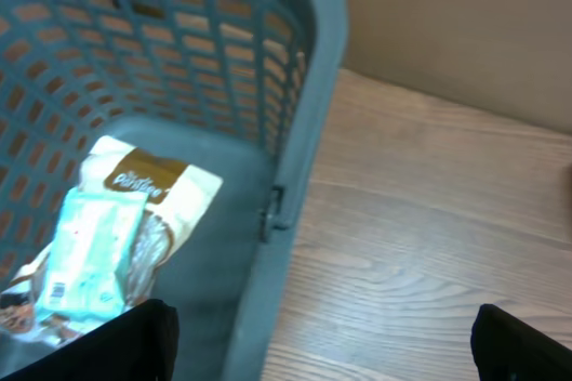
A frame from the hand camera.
<question>Horizontal position check: is the teal packet at (83, 292) right or left of the basket at (196, 77) in the image?</question>
<answer>left</answer>
<question>Is the width of the teal packet at (83, 292) under 1.2 in? (Y/N)</question>
<answer>N</answer>
<question>which way does the basket at (196, 77) move in the image to get to the crinkled cream bag at (121, 169), up or down?</question>
<answer>down</answer>
<question>In the image, is the crinkled cream bag at (121, 169) up or down from the teal packet at (83, 292)?</question>
<answer>up</answer>
